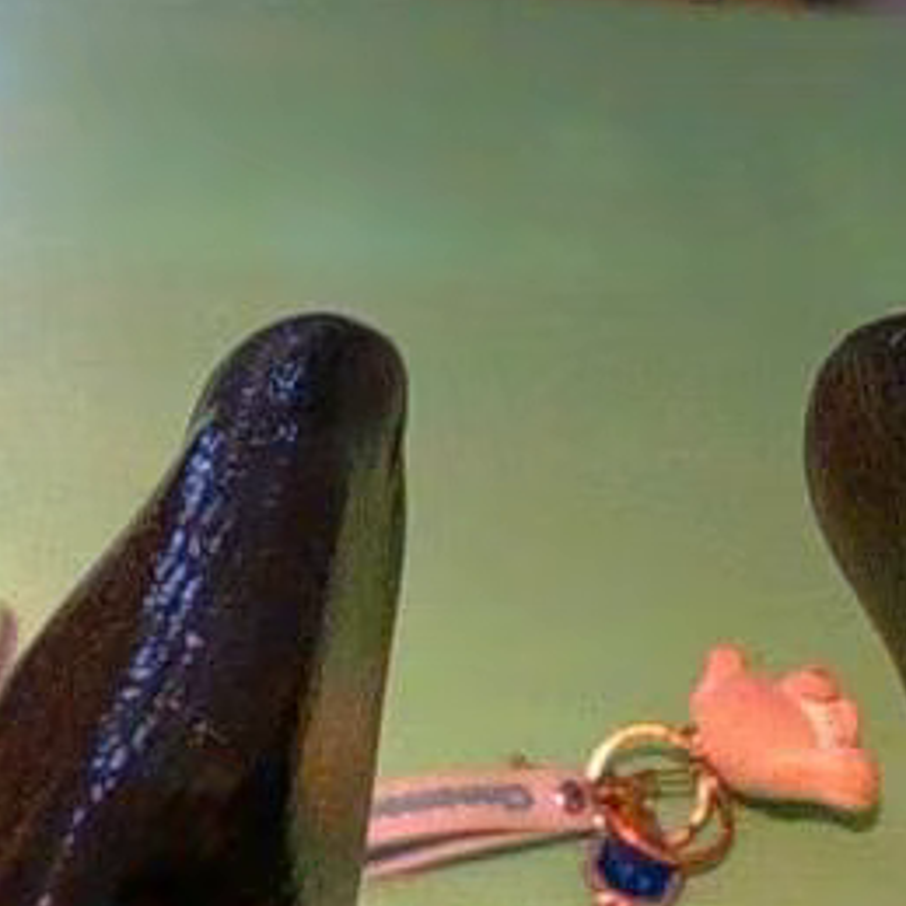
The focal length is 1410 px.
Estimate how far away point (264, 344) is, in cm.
9.3
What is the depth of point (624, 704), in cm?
32.0
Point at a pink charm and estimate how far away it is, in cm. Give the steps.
Location: (781, 736)
Edges: (691, 709), (870, 755)
Size in the image = √((870 − 691)² + (755 − 709)²) = 185 px
Real size ≈ 3.9 cm
Depth = focal length × real size / size in the image = 1410 × 3.9 / 185 = 29.7 cm
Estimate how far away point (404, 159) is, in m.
0.506
